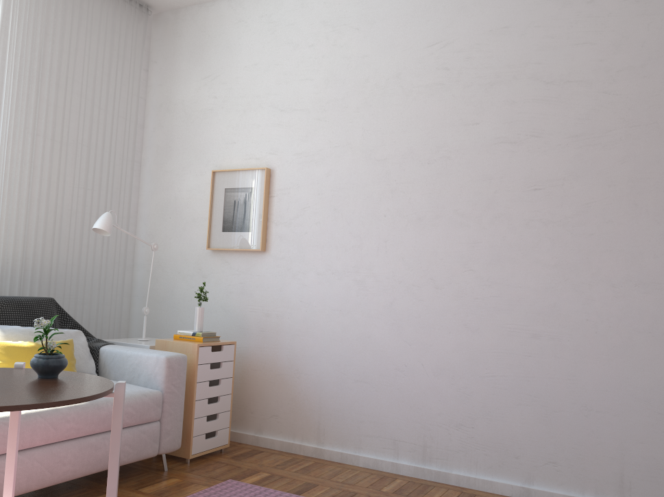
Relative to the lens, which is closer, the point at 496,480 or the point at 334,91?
the point at 496,480

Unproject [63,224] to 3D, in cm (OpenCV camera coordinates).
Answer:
(-164, -14, 373)

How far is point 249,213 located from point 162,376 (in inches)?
48.7

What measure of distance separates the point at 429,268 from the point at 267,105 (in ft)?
4.98

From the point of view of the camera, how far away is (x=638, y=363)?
110 inches

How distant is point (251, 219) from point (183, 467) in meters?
1.52

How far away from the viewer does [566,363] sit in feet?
9.65

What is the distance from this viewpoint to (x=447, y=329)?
323 centimetres

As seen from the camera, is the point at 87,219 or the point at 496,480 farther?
the point at 87,219

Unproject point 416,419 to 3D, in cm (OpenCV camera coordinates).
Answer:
(46, 92, 326)

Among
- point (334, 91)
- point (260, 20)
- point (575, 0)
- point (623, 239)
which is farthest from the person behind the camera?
point (260, 20)

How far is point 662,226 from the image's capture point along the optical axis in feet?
9.22

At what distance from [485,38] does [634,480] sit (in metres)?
2.33

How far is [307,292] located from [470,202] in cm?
110

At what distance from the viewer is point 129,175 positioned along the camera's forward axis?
13.7 feet

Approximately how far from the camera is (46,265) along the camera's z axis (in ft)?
11.9

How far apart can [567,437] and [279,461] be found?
1.53 m

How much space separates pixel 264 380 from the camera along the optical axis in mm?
3724

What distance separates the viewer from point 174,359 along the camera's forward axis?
120 inches

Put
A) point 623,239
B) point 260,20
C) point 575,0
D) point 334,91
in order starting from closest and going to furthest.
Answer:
point 623,239, point 575,0, point 334,91, point 260,20

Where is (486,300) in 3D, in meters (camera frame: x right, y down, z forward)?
(0.81, 0.27, 3.15)

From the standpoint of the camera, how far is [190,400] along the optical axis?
3.25 metres
